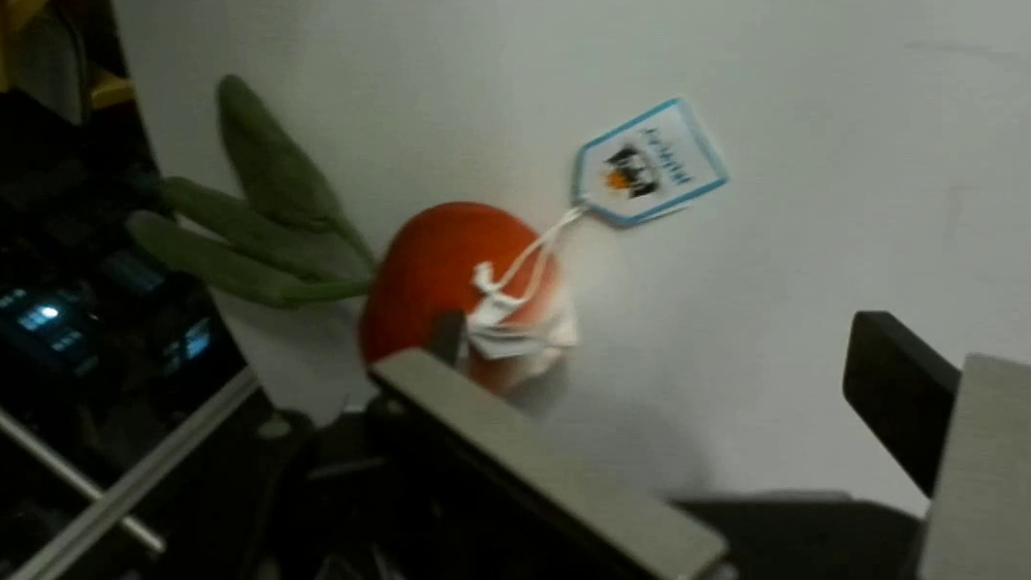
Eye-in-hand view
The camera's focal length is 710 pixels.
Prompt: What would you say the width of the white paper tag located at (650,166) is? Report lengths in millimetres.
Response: 35 millimetres

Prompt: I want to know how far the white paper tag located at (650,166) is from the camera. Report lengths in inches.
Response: 9.5 inches

